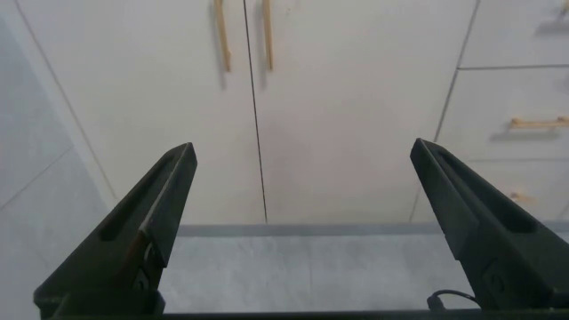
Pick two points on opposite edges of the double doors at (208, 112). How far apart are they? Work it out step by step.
Real span ≈ 82.4 cm
Opposite edges: (74, 112), (442, 112)
Span in the image = 442 - 74 = 368 px
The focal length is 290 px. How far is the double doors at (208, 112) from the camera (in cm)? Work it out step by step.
Depth = focal length * real span / span in the image = 290 * 82.4 / 368 = 64.9 cm
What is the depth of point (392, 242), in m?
0.944
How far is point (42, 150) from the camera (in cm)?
59.7
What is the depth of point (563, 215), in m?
0.861
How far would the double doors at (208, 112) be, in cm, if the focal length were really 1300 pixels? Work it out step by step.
Depth = focal length * real span / span in the image = 1300 * 82.4 / 368 = 291.1 cm
